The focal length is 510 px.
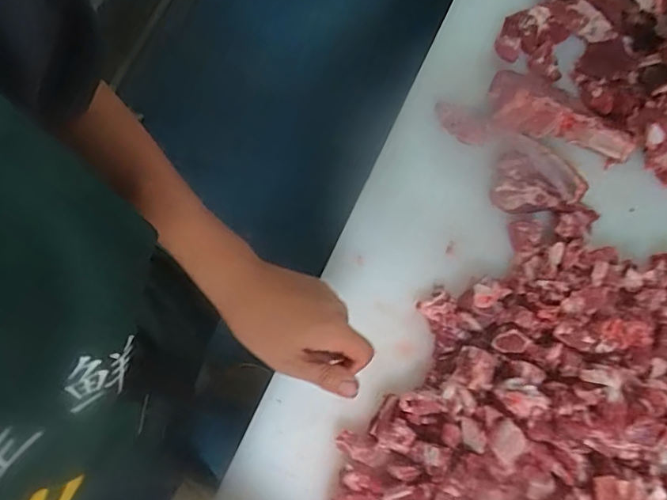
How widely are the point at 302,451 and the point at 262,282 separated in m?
0.192

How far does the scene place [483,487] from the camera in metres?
0.455

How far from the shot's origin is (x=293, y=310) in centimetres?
41.2

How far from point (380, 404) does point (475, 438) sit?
3.84 inches

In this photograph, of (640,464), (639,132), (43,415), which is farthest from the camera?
(639,132)

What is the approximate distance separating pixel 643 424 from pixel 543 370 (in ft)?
0.314

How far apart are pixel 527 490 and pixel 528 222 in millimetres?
268

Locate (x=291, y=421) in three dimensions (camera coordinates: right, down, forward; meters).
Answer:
(-0.041, 0.172, 0.511)

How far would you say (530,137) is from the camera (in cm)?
55.5

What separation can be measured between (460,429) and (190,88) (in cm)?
146.5

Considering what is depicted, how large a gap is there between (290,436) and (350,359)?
0.440 ft

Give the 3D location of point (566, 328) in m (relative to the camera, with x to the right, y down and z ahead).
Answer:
(0.227, 0.077, 0.480)

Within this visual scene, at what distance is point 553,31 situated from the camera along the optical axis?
60.2cm

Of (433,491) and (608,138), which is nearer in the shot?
(433,491)

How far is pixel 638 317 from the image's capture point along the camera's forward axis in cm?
50.2

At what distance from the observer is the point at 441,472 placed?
45.3cm

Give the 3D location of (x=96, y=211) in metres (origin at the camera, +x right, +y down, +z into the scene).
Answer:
(-0.101, -0.016, 0.222)

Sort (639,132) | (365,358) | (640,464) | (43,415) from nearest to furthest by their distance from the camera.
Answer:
(43,415), (365,358), (640,464), (639,132)

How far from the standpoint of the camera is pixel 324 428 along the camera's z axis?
0.508 metres

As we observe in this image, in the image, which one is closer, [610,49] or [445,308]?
[445,308]

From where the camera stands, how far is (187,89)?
164.0 cm

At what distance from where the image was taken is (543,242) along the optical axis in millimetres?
544
